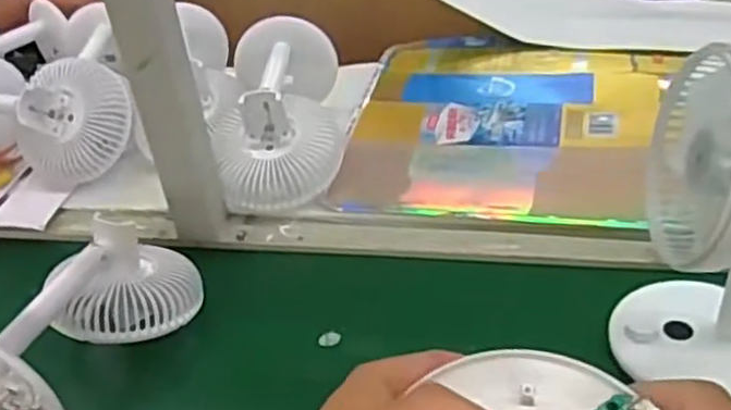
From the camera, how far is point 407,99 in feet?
2.94

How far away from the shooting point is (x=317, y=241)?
0.73 meters

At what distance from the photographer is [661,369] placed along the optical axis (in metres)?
0.57

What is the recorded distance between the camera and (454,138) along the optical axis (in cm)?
81.4

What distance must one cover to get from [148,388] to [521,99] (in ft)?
1.61

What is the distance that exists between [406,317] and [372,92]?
0.34 metres

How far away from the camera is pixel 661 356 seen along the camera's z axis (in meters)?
0.57

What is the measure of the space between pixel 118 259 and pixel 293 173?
205mm

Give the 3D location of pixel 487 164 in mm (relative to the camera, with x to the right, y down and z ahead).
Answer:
(112, -37, 767)

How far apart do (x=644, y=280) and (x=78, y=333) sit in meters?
0.43

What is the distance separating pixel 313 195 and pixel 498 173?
6.93 inches

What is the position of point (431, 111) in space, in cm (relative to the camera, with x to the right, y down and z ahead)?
(6.7, -10.0, 86.8)

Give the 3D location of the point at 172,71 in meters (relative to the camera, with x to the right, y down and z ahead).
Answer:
(-0.160, -0.109, 0.634)

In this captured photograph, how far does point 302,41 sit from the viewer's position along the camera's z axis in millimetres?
853

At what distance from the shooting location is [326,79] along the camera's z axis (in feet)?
2.88

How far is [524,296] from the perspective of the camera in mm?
642

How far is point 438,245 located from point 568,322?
0.13 metres

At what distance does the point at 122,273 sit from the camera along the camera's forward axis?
618 mm
